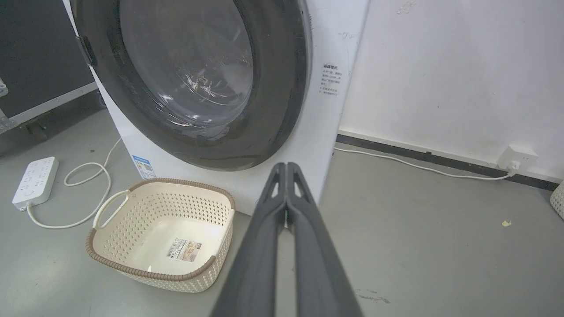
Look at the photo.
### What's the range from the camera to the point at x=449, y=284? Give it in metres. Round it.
Around 0.55 metres

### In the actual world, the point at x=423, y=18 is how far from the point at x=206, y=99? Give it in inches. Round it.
Around 28 inches

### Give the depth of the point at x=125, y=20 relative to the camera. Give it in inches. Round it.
Around 16 inches

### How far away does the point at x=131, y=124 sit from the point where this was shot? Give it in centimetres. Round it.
Around 58 centimetres

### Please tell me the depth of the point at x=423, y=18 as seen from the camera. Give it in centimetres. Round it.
Around 65 centimetres

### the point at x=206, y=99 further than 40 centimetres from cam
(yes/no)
Yes

